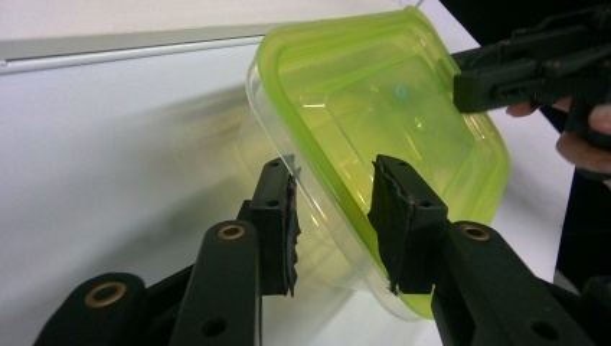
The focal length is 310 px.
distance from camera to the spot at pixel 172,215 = 12.1 cm
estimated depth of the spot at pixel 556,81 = 17.6 cm
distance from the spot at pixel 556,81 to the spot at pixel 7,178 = 25.6 cm
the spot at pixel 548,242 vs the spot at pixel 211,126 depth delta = 10.5 cm
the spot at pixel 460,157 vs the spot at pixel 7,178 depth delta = 8.8 cm
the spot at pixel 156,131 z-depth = 13.5 cm
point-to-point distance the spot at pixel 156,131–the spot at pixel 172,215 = 3.9 cm
